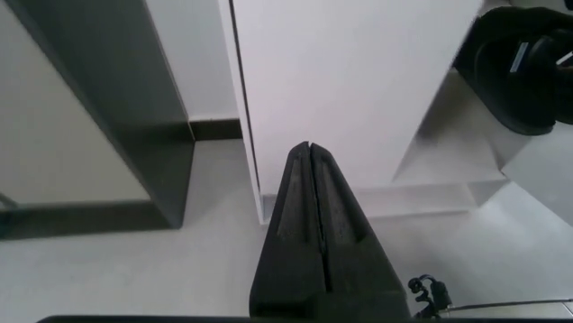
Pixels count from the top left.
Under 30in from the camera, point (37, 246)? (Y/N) Y
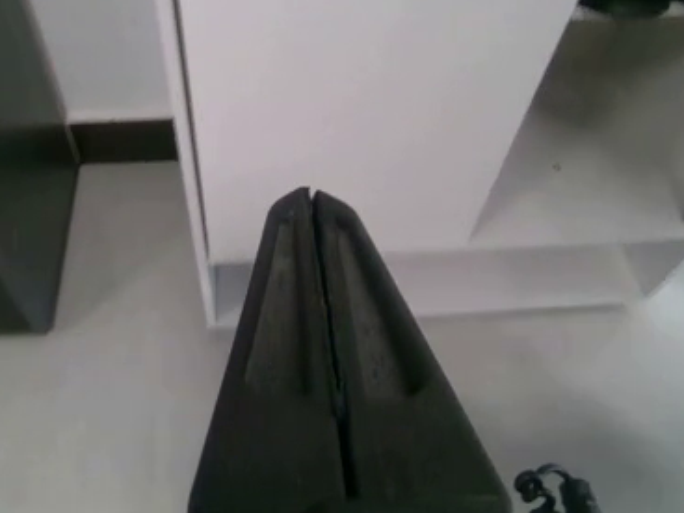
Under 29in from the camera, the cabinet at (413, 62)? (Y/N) Y
